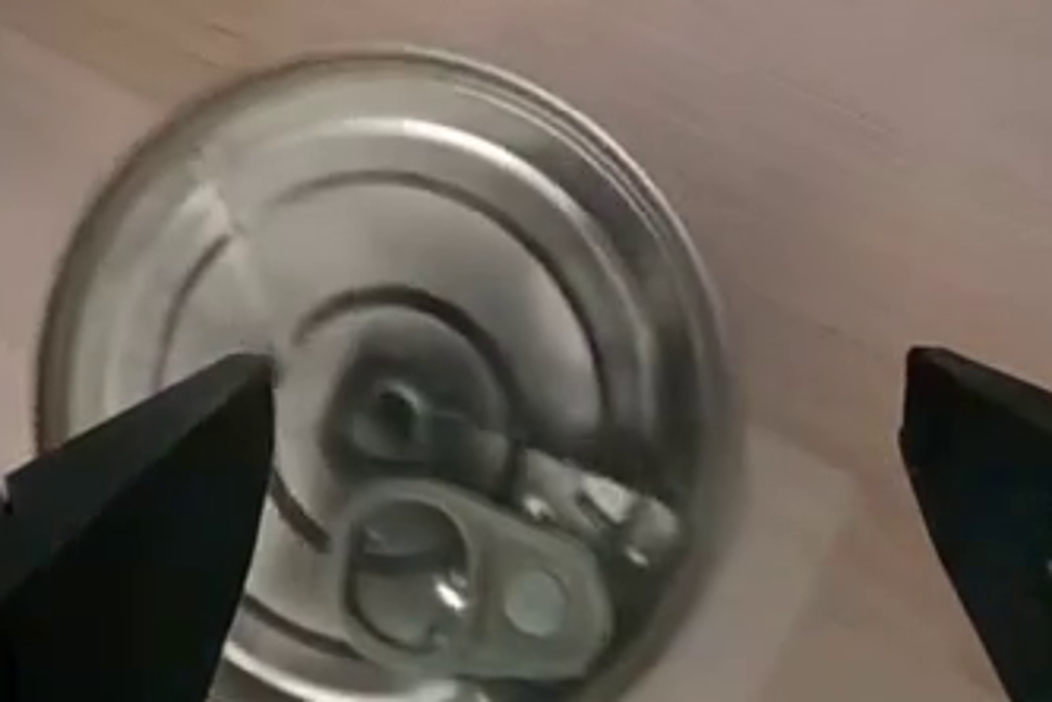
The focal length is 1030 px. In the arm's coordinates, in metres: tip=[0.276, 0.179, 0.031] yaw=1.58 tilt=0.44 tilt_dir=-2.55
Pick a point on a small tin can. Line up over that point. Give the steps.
Small tin can: at (386, 409)
Spot straight below the gripper: (603, 389)
Offset right in the picture ~ -0.026 m
Offset up in the picture ~ -0.004 m
Picture right, in the arm's axes = (cos(yaw), sin(yaw)) = (cos(1.58), sin(1.58)) = (-0.009, 1.000)
Picture up, in the arm's axes = (-sin(yaw), cos(yaw)) = (-1.000, -0.009)
Move = offset right * picture right + offset up * picture up = -0.026 * (-0.009, 1.000) + (-0.004) * (-1.000, -0.009) = (0.004, -0.026) m
Target = tip + move = (0.276, 0.179) + (0.004, -0.026) = (0.280, 0.153) m
Distance to move = sqrt(0.004**2 + (-0.026)**2) = 0.026 m
Lined up already (within 0.02 m)? 0.026 >= 0.02, so no
